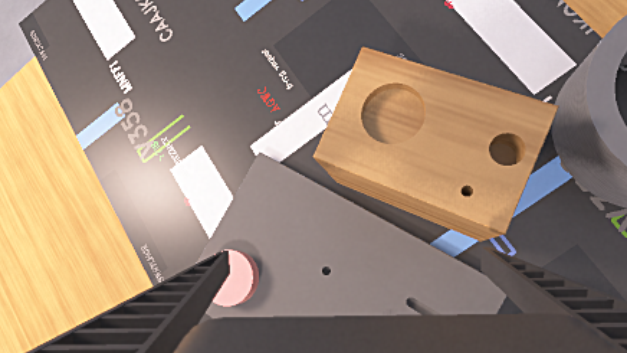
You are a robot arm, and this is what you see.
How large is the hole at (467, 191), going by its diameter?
5 mm.
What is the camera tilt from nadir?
19 deg.
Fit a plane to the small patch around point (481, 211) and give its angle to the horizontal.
0 deg.
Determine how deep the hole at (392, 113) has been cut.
6 mm.
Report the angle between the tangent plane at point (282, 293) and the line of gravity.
90 deg.
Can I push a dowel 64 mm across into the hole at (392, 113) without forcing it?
No.
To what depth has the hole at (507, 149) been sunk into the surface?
16 mm.
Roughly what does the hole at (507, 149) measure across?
15 mm.
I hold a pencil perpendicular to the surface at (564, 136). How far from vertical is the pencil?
90 deg.
